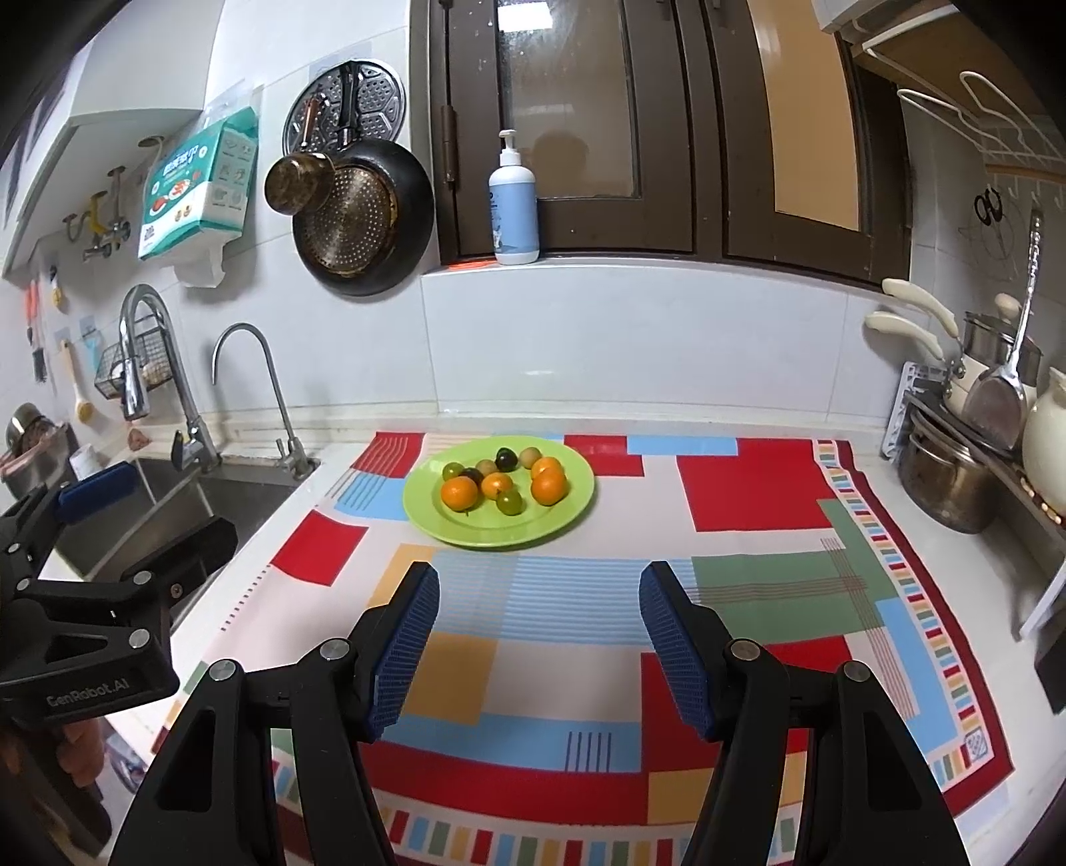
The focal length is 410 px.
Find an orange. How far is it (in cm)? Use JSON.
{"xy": [460, 491], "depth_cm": 42.9}
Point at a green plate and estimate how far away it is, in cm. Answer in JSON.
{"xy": [479, 527], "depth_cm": 41.9}
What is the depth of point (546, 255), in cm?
51.8
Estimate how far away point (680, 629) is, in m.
0.084
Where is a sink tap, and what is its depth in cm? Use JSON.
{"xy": [201, 452], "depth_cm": 58.7}
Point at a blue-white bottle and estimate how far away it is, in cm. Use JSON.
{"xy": [512, 184], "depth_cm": 42.3}
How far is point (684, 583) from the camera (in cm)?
34.2
